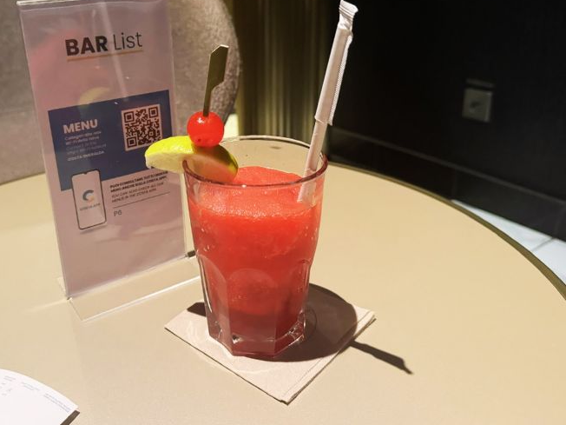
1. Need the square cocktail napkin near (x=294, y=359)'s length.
13.3 centimeters
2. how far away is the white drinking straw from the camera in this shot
47.5 centimeters
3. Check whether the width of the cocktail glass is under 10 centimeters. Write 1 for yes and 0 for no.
1
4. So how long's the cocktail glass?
13.6 centimeters
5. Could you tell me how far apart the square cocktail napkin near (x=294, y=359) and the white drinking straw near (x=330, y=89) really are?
17.2 centimeters
